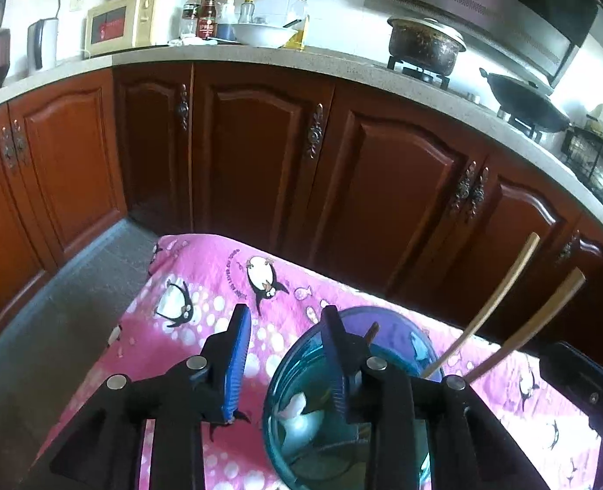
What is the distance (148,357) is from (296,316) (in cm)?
16.2

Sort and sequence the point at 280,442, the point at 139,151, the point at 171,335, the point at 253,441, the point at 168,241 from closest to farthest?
the point at 280,442
the point at 253,441
the point at 171,335
the point at 168,241
the point at 139,151

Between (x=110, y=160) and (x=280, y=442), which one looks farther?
(x=110, y=160)

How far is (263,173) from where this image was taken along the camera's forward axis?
0.735m

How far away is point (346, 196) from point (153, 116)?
0.665 meters

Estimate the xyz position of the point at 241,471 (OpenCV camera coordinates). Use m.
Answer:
(-0.048, 0.195, 0.167)

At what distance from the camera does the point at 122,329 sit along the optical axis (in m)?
0.263

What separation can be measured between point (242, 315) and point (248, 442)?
0.168m

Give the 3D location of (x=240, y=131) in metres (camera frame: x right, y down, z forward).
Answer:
(-0.162, -0.313, 0.677)

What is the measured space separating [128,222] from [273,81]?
0.936 meters

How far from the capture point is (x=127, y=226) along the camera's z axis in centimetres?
106.2

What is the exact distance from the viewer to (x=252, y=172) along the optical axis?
74.4 centimetres

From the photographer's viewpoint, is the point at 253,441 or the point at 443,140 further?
the point at 443,140

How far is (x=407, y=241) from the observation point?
71.7 cm

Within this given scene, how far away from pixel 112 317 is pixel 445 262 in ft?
3.583

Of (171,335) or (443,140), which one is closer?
(171,335)

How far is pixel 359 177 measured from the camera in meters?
0.658

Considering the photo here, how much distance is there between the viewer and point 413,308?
849 mm

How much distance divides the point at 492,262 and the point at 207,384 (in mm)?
834

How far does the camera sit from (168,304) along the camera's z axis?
26.5cm

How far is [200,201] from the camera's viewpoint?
864 mm

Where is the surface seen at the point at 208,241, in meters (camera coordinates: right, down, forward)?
(-0.111, -0.005, 0.310)

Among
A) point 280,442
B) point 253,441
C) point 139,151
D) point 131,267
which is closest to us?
point 280,442
